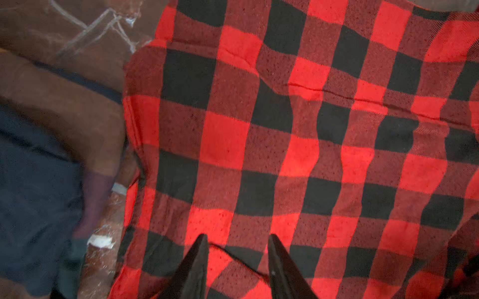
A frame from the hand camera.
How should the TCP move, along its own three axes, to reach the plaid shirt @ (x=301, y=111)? Right by 6.5 centimeters / up by 4.4 centimeters / forward by 10.4 centimeters.
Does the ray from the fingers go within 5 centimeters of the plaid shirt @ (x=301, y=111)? No.
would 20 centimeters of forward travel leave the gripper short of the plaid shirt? No.
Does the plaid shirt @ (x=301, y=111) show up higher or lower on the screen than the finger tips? Higher.
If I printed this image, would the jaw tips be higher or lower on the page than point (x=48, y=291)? Higher.
